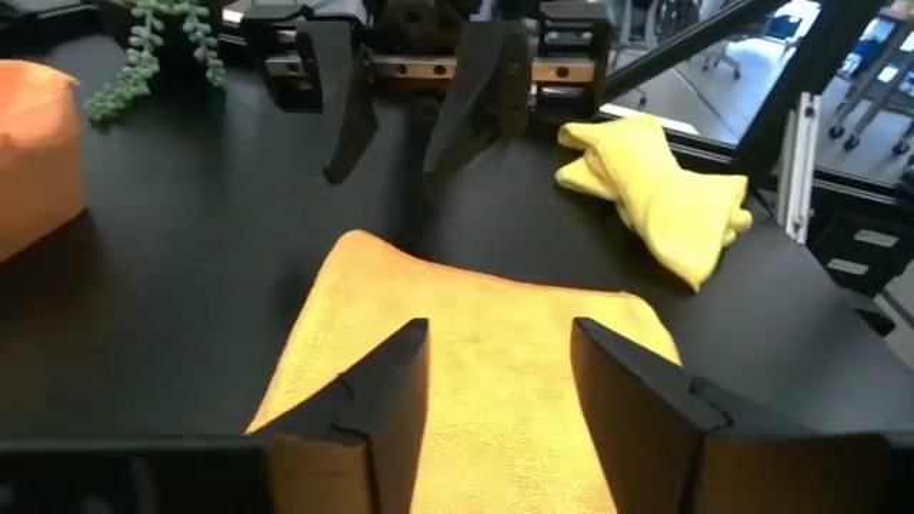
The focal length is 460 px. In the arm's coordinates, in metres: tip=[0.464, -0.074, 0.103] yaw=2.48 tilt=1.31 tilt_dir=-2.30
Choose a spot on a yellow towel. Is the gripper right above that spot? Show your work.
Yellow towel: pixel (509, 461)
Spot straight below the gripper: below the image
Error right in the image ≈ 0.034 m
Error up in the image ≈ 0.033 m
Image right, in the arm's axes = (cos(yaw), sin(yaw)) = (cos(2.48), sin(2.48)) = (-0.789, 0.614)
Image up, in the arm's axes = (-sin(yaw), cos(yaw)) = (-0.614, -0.789)
Move = error right * image right + error up * image up = 0.034 * (-0.789, 0.614) + 0.033 * (-0.614, -0.789) = (-0.047, -0.005) m
New position = tip + move = (0.464, -0.074) + (-0.047, -0.005) = (0.417, -0.079) m
Length of the move = sqrt((-0.047)^2 + (-0.005)^2) = 0.047 m
Lined up (within 0.02 m)? 0.047 >= 0.02, so no
